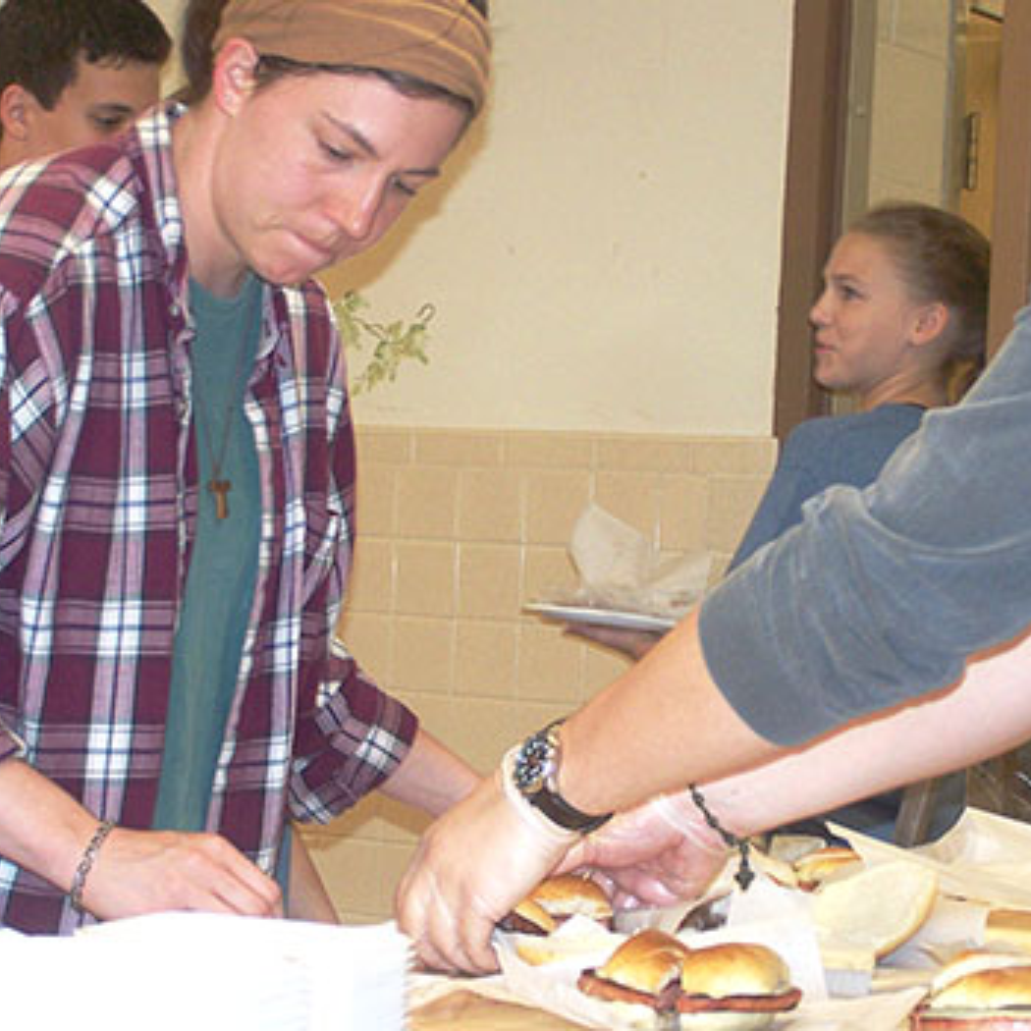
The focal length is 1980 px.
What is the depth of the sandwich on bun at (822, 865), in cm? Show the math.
Endpoints: (795, 884), (860, 856)
Actual span ≈ 7.1 cm
Span in pixels = √((860 − 795)² + (884 − 856)²) = 71 px
Depth = focal length × actual span ÷ span in pixels = 1980 × 7.1 ÷ 71 = 198.0 cm
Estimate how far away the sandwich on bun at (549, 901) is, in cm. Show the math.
Endpoints: (499, 924), (611, 908)
Actual span ≈ 10.0 cm
Span in pixels = √((611 − 499)² + (924 − 908)²) = 113 px
Depth = focal length × actual span ÷ span in pixels = 1980 × 10.0 ÷ 113 = 175.2 cm
